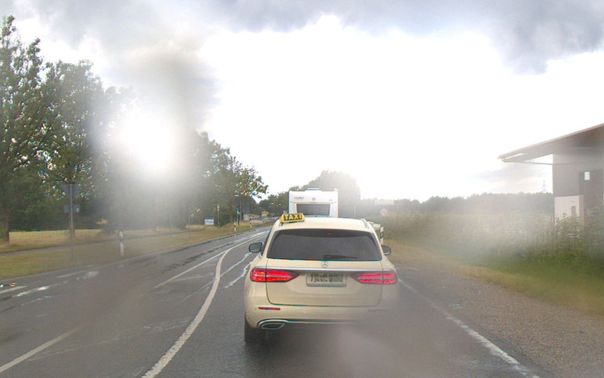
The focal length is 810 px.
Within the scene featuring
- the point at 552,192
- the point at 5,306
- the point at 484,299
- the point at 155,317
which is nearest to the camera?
the point at 155,317

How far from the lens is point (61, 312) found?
13078 millimetres

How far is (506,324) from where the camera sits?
1178 cm

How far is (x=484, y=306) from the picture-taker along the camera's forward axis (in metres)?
14.0

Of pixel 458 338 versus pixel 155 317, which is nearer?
pixel 458 338

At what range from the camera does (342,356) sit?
333 inches

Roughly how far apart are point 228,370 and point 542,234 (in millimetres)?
21453

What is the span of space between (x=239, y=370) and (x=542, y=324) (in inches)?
223

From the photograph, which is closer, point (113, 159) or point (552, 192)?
point (113, 159)

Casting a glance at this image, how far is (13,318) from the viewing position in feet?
41.5

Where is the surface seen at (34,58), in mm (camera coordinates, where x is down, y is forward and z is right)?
(-7072, 46476, -15224)

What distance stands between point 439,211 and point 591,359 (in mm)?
40872

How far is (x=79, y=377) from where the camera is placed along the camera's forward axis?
7.58m

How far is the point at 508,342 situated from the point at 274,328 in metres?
3.27

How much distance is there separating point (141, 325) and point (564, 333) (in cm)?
591

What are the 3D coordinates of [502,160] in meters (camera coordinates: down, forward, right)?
(-2.67, 78.97, 19.69)

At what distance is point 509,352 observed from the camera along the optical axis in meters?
9.08

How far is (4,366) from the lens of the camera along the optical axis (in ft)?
27.5

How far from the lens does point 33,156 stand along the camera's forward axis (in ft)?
156

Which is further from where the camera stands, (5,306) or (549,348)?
(5,306)

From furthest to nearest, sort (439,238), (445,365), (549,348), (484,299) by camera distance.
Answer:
(439,238)
(484,299)
(549,348)
(445,365)

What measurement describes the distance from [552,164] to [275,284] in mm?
74405

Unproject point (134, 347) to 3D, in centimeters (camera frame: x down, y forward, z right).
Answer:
(173, 923, -191)
